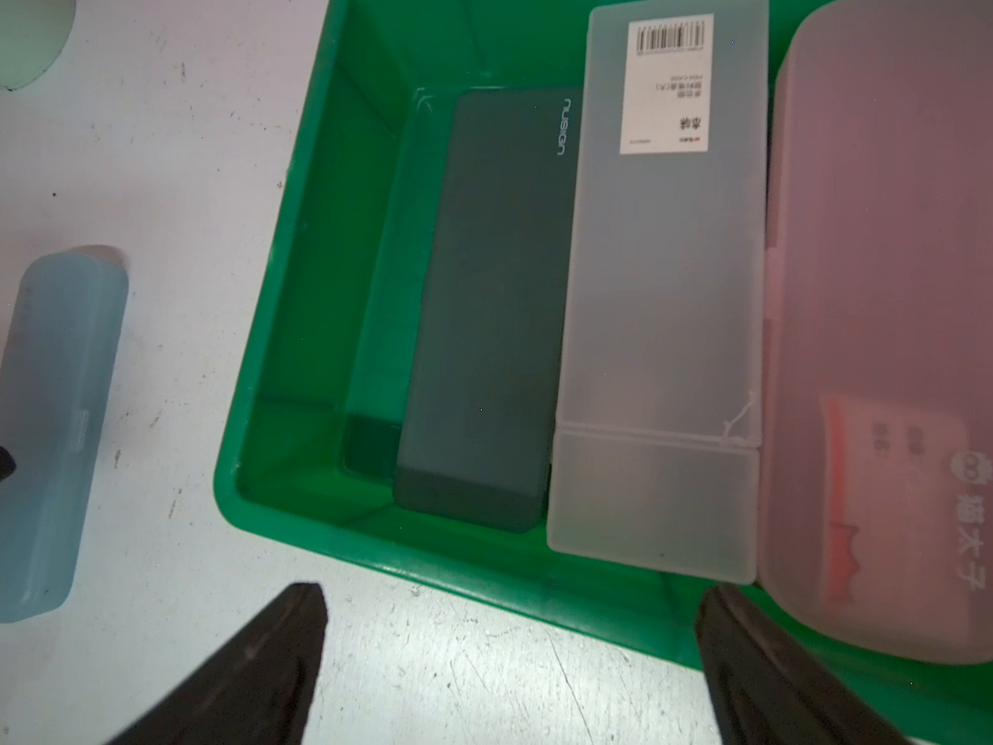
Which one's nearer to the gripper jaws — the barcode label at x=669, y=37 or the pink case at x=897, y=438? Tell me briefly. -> The nearer one: the pink case.
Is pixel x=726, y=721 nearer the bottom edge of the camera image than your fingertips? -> Yes.
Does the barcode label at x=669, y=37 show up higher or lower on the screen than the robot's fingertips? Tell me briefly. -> In the frame, the barcode label at x=669, y=37 appears higher than the robot's fingertips.
